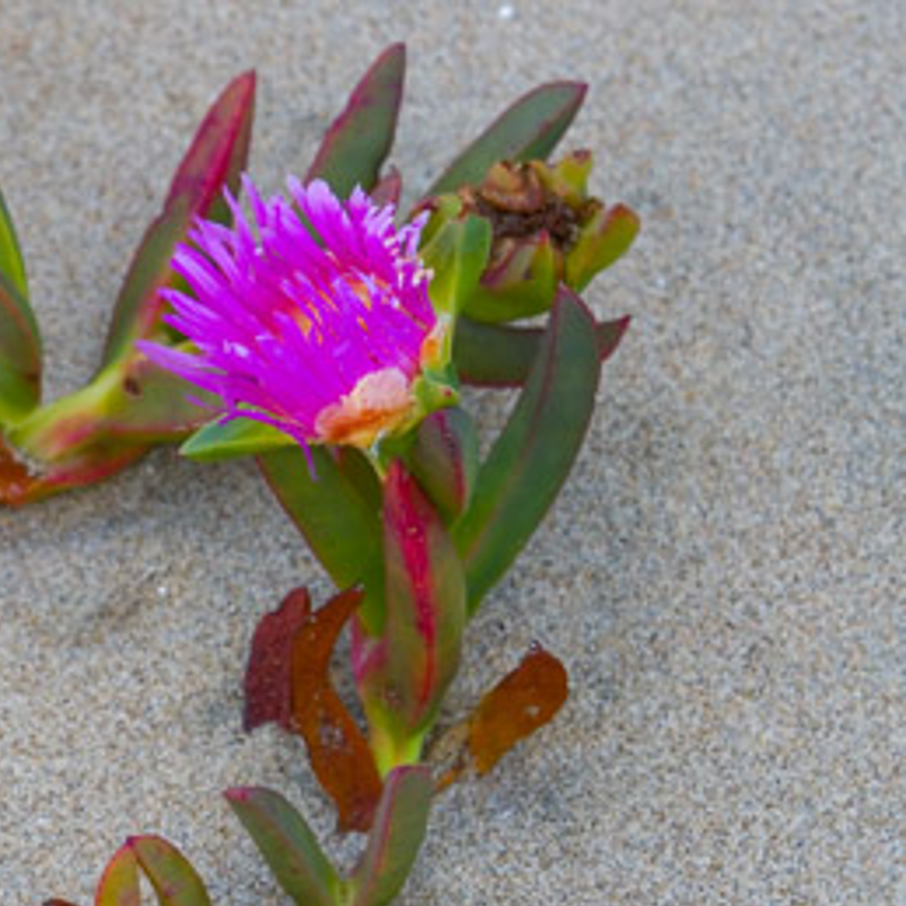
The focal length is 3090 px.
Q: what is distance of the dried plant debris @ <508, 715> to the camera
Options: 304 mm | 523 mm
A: 523 mm
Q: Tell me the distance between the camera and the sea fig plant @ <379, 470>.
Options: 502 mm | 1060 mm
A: 502 mm
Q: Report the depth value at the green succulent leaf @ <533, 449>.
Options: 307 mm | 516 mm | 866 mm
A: 516 mm
